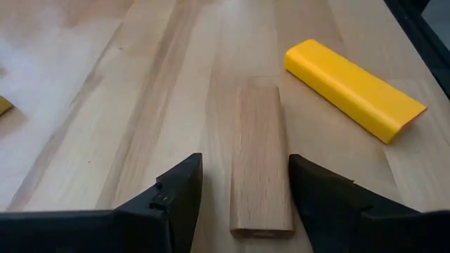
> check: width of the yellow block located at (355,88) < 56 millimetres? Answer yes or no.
yes
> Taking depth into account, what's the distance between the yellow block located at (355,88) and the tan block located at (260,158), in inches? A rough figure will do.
roughly 3 inches
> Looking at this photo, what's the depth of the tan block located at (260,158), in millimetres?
roughly 99 millimetres
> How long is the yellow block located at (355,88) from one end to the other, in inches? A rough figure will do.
roughly 3 inches
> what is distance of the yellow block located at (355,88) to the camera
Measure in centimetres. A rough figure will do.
roughly 12 centimetres
